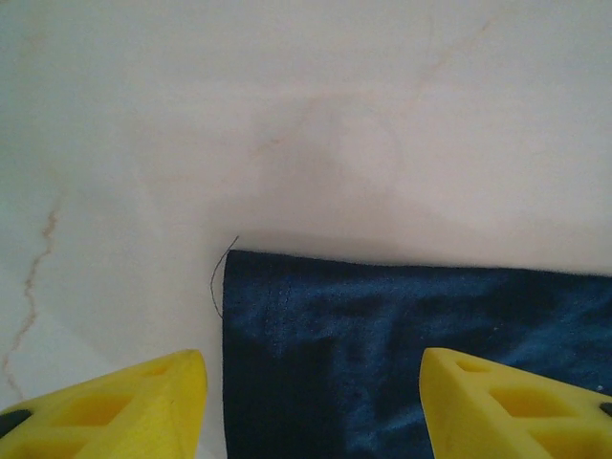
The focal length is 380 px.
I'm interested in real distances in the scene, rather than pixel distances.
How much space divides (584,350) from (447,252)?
7.1 cm

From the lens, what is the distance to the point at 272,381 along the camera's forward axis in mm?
144

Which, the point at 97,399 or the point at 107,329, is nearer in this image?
the point at 97,399

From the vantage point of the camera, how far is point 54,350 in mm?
140

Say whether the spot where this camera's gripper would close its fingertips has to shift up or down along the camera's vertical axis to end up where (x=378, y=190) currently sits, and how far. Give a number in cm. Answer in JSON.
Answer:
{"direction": "up", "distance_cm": 4.8}

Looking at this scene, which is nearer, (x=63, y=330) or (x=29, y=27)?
(x=29, y=27)

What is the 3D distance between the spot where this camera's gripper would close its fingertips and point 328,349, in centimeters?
4.8

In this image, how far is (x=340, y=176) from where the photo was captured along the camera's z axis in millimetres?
128

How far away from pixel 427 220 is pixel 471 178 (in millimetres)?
21

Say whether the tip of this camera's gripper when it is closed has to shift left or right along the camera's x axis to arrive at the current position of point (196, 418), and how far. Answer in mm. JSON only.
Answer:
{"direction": "left", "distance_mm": 27}

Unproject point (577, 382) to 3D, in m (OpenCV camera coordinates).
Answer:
(0.109, 0.062, 0.150)

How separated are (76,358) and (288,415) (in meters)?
0.084

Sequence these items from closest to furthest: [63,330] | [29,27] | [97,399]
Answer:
[97,399] → [29,27] → [63,330]

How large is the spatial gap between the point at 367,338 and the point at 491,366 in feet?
0.209

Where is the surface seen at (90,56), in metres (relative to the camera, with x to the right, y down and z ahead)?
(-0.067, -0.054, 0.116)

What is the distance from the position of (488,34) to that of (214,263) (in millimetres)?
118

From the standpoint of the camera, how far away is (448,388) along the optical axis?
0.077m

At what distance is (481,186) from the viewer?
5.14 inches

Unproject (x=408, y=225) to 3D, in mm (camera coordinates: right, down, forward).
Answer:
(36, -1, 133)

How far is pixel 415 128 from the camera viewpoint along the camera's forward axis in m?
0.125

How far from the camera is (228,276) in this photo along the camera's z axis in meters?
0.133

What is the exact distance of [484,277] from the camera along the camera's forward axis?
135 millimetres

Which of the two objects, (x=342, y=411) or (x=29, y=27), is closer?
(x=29, y=27)

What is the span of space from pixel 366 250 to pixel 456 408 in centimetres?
6.8

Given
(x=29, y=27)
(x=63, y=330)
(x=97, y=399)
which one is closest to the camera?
(x=97, y=399)

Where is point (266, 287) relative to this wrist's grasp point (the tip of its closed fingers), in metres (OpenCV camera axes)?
(-0.016, -0.014, 0.040)

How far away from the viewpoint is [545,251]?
0.137 metres
